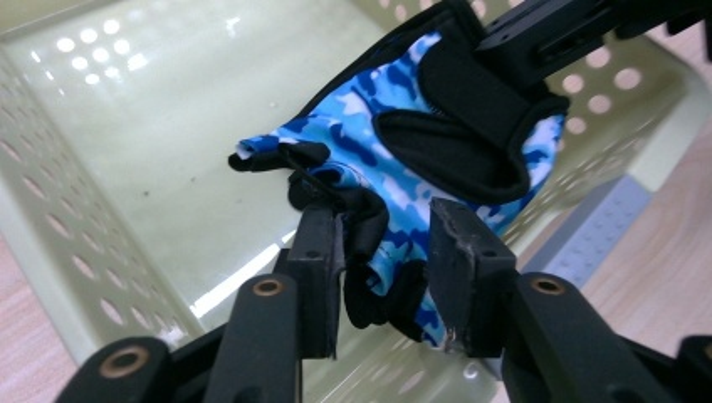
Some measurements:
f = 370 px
* **range to the blue camouflage glove at [403, 158]:** 128mm
* **the surface at [607, 49] camera range:** 152mm
* **nearer the camera, the surface at [679, 42] or the surface at [549, 244]:** the surface at [549, 244]
* **distance camera to the surface at [408, 37]:** 138mm
* **the surface at [370, 190] camera distance:** 123mm
* **the surface at [440, 49] observed depth:** 134mm
* **the surface at [219, 26] distance from lens:** 227mm
* **the blue camouflage glove at [403, 158] ↔ the surface at [370, 190] distance:** 17mm
